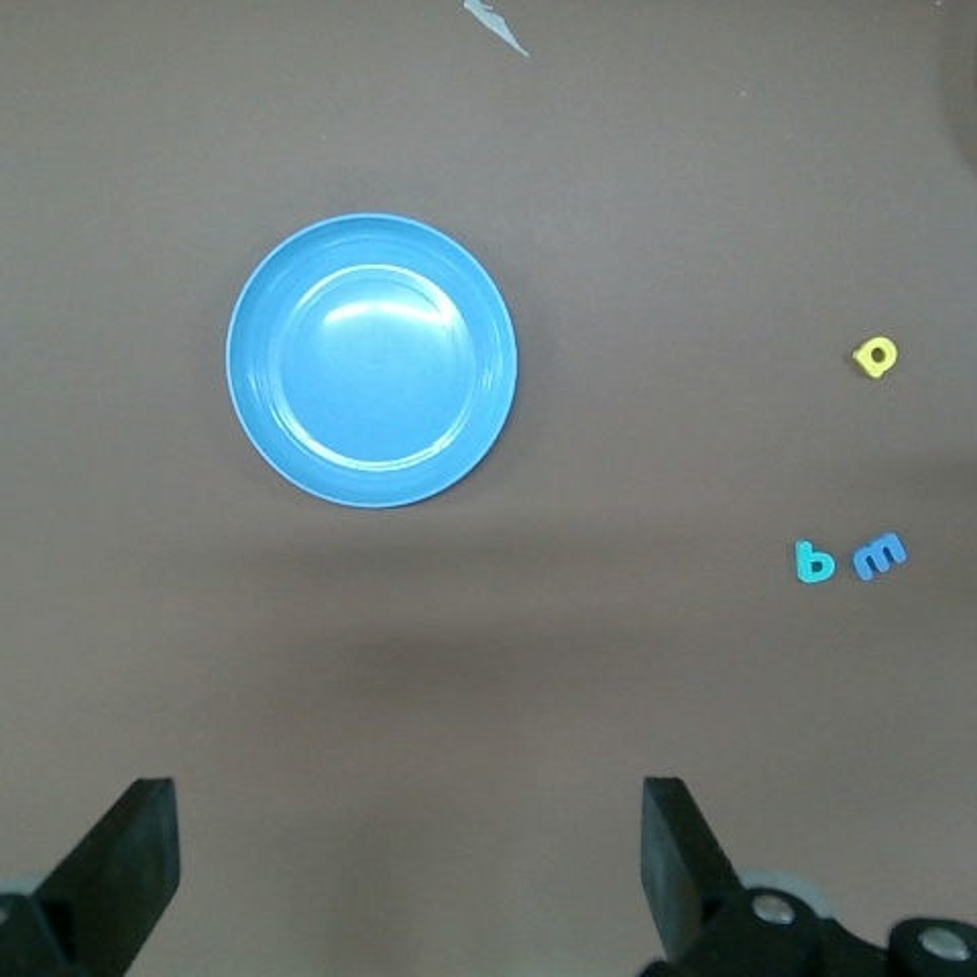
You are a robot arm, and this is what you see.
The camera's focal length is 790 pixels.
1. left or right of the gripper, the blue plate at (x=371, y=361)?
left
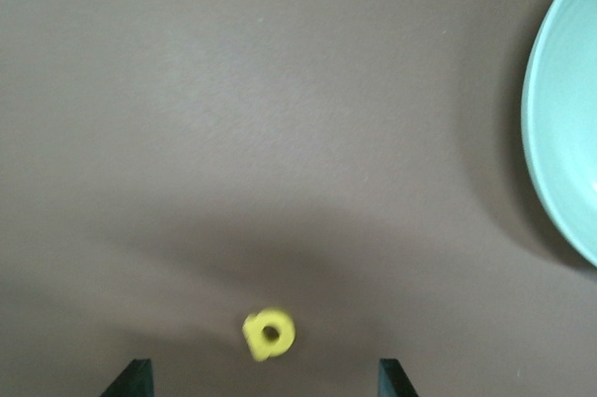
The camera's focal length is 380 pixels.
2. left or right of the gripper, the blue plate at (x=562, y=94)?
right
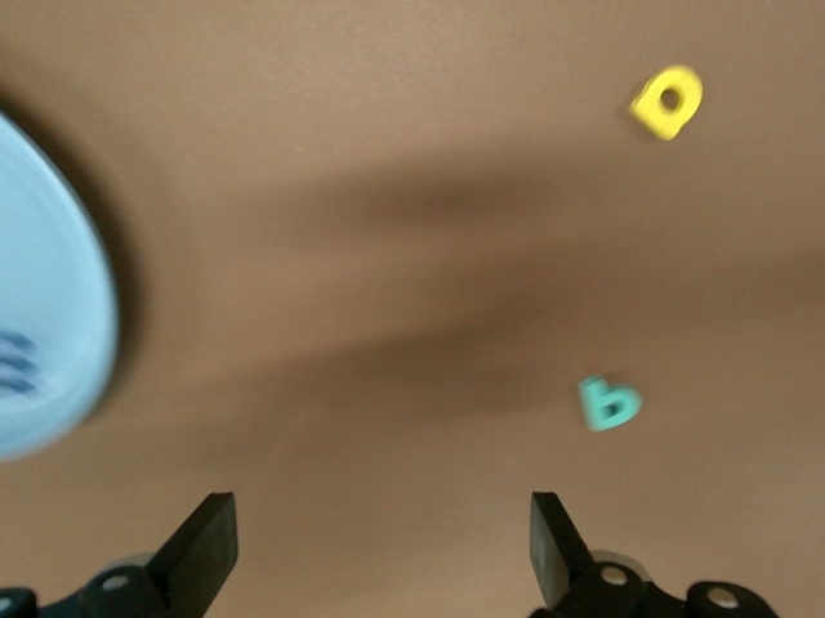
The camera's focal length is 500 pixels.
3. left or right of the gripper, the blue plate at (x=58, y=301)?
left
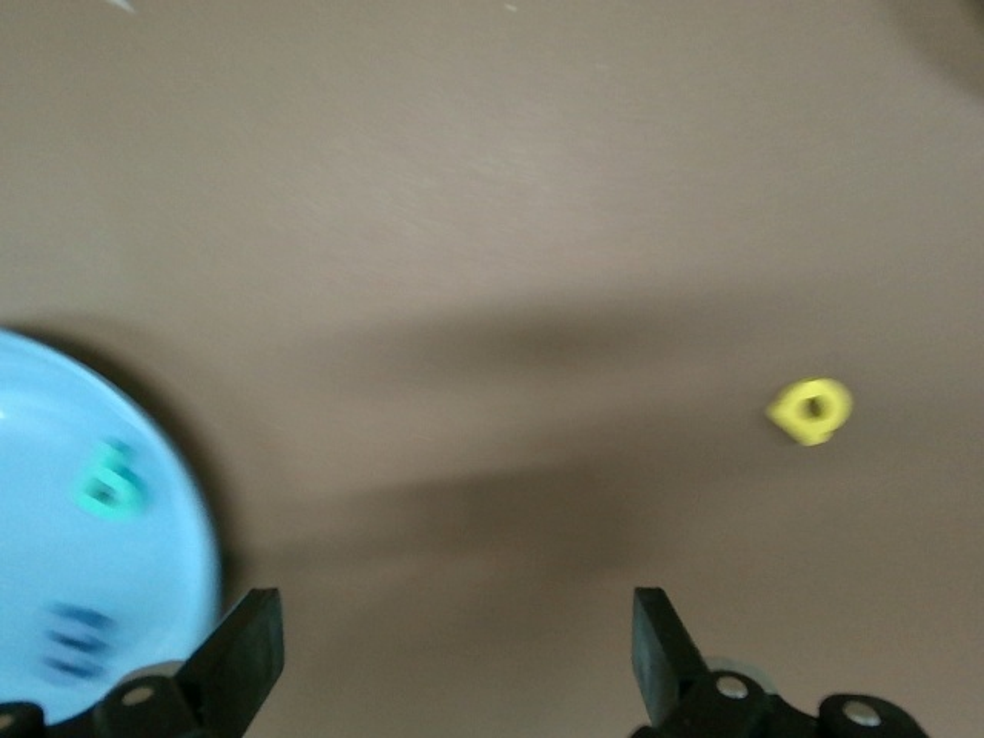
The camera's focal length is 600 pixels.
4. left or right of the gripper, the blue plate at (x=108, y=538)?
left
